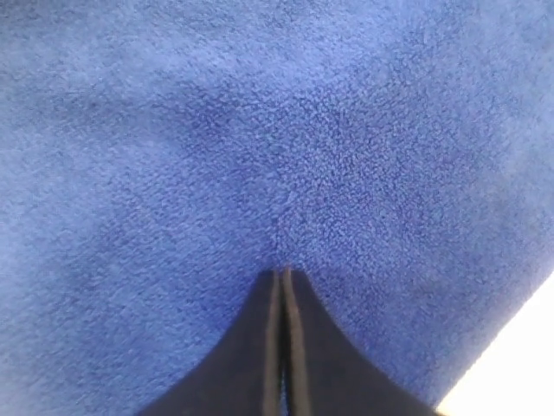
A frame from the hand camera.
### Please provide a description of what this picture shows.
The picture shows a close view of a blue, plush fabric resembling a towel or blanket, with a dark gripper at the bottom edge and a bright white area in the lower right corner.

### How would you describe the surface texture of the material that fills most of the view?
The surface is soft and fuzzy, with a fine, short pile.

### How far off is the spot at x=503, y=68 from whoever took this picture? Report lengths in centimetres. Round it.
I'd estimate 14 centimeters.

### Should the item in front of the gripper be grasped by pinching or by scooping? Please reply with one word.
Pinching

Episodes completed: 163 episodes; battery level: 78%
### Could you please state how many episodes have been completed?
A total of 163 episodes have been completed.

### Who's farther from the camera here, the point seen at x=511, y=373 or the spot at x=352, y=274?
The point seen at x=511, y=373, by depth.

